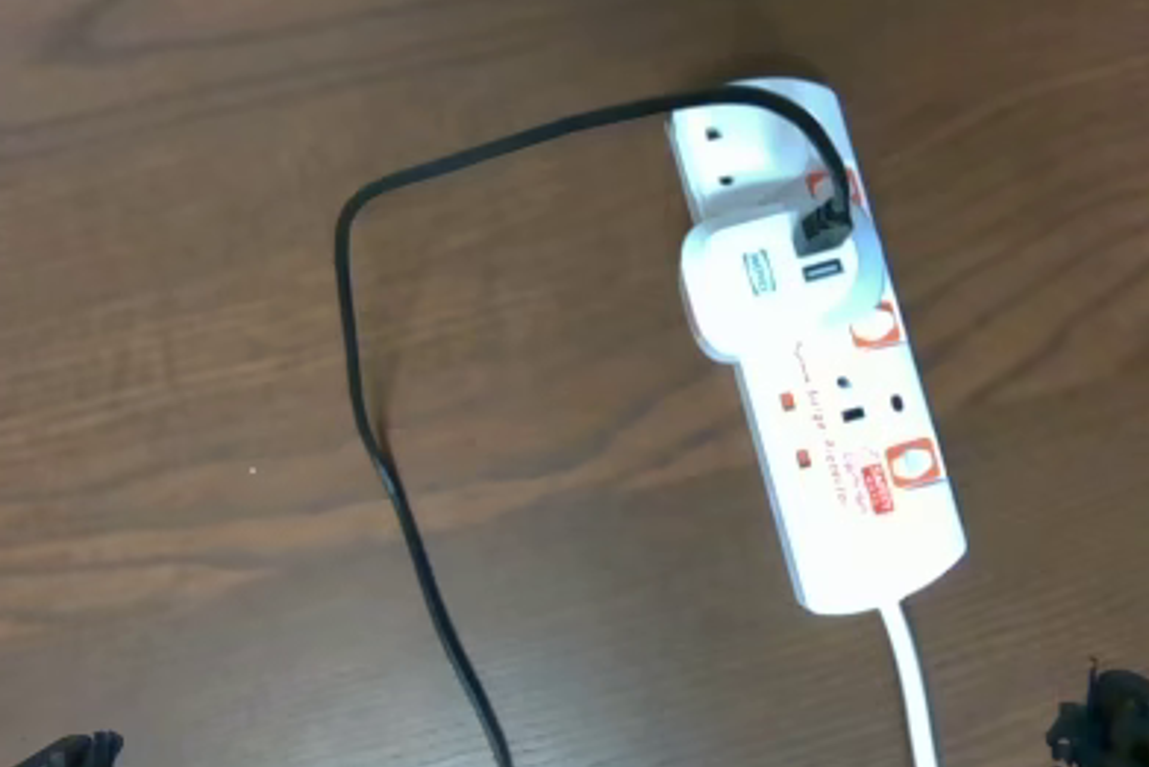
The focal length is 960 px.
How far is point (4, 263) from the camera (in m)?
0.405
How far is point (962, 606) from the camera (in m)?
0.375
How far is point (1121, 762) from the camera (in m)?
0.086
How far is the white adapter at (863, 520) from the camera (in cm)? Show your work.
Actual span ~ 6.4 cm
Edges: (782, 545), (951, 494)
Span in the image = sqrt((951 - 782)**2 + (545 - 494)**2) = 177 px
Depth = focal length * actual span / span in the image = 960 * 6.4 / 177 = 34.7 cm
